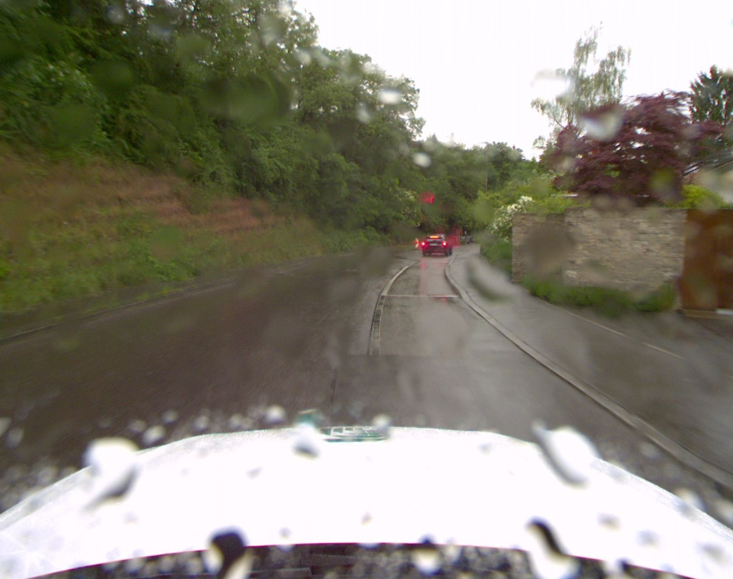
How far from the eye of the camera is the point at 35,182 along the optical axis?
1133cm

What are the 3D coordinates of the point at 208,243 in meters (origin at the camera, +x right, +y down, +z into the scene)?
(-6.01, -1.74, 18.62)

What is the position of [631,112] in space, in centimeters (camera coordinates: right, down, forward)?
(552, -369, 1066)

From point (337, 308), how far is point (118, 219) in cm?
819

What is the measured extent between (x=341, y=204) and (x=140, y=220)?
85.4 ft

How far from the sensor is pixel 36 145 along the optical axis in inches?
456

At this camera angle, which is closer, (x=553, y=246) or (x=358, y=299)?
(x=358, y=299)

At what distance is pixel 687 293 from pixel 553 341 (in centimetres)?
523

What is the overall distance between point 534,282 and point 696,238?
3.23 metres

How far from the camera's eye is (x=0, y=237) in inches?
382

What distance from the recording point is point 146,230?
15.4 meters

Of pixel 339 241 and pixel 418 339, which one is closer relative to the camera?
pixel 418 339

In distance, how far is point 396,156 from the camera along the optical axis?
6330 centimetres

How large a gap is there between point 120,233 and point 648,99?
13.8 meters

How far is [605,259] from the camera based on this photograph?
1109 centimetres

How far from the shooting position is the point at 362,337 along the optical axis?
7821 mm

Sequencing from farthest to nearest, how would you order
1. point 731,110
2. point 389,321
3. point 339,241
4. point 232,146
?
point 731,110
point 339,241
point 232,146
point 389,321

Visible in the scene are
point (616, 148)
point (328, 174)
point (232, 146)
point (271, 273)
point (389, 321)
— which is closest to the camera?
point (389, 321)

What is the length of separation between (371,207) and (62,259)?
3650cm

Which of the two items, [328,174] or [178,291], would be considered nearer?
[178,291]

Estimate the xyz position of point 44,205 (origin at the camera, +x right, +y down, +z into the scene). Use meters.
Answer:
(-7.71, -1.97, 11.45)

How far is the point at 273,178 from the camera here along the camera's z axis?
85.6 ft

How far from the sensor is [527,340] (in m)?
7.41
